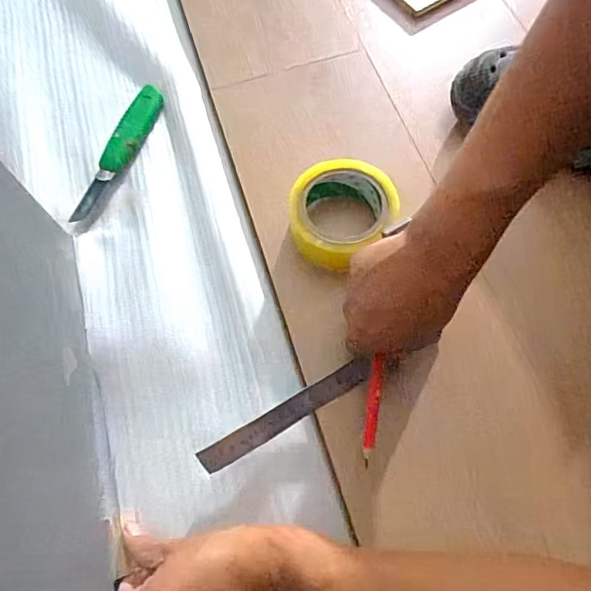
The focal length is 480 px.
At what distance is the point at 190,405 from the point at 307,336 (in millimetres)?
132

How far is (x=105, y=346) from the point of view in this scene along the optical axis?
1.539 feet

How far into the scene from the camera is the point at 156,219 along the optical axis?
52.7 centimetres

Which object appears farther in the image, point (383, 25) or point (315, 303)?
point (383, 25)

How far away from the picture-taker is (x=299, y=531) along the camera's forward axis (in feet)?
1.124

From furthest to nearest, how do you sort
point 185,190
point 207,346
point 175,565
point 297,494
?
point 185,190 > point 207,346 > point 297,494 > point 175,565

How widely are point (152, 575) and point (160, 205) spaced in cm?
35.6

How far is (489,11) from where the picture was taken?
61.3cm

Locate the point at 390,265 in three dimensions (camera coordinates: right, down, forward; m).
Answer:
(0.069, -0.022, 0.351)

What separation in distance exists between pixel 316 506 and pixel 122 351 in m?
0.233

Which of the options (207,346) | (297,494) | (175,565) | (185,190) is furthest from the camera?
(185,190)

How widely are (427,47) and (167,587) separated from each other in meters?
0.637

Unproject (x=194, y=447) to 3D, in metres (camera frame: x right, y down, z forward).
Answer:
(-0.091, 0.136, 0.432)

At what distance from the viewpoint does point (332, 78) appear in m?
0.591

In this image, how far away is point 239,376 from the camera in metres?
0.463

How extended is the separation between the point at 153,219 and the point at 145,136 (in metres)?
0.107

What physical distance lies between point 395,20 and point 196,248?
384mm

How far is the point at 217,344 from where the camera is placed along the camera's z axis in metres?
0.478

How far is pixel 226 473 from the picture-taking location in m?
0.422

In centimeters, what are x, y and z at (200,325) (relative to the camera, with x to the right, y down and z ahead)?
(-9.6, 3.1, 48.6)

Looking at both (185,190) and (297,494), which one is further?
(185,190)

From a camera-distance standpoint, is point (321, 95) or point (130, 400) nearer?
point (130, 400)

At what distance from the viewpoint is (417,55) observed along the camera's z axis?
1.990 ft
